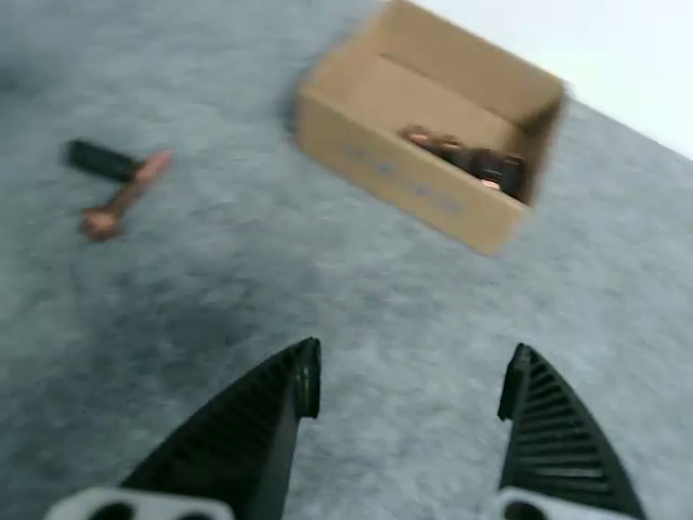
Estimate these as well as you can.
The camera sees the surface at (403, 337) at a depth of 0.267 metres.
A string stretched from the black sleeve near (101, 161) to the copper bolt near (122, 199) would measure 0.026 metres.
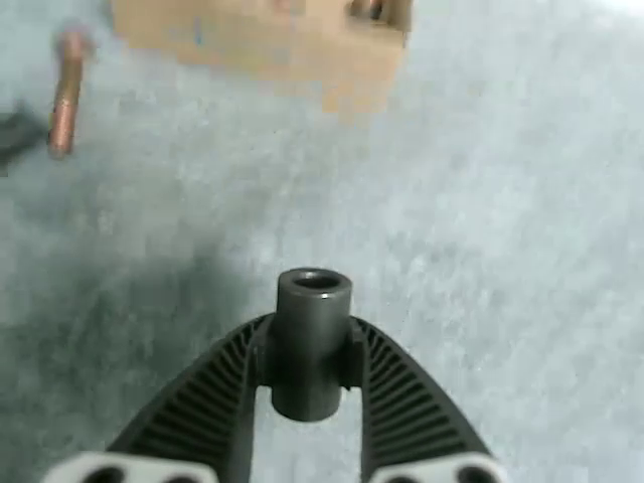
The camera sees the surface at (628, 84) at a depth of 0.324 metres.
A string stretched from the black sleeve near (311, 297) to the surface at (201, 421) would measure 0.037 metres.
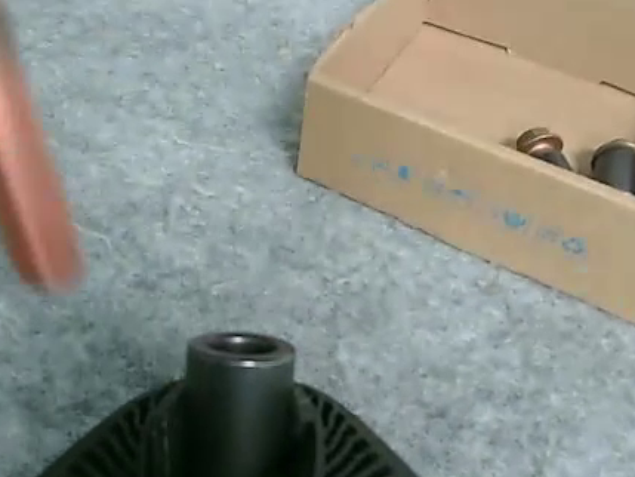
The camera sees the black sleeve near (234, 428) at a depth of 0.110 metres.
A string stretched from the surface at (162, 418) to the black sleeve near (234, 428) would measure 0.012 metres.
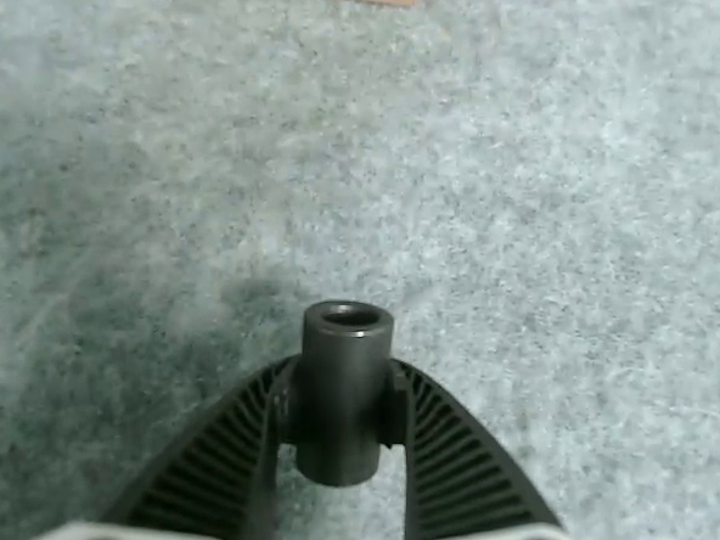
The camera sees the surface at (630, 97) at a depth of 0.206 metres.
A string stretched from the surface at (560, 29) to the upright black sleeve near (348, 380) would measure 0.176 metres.
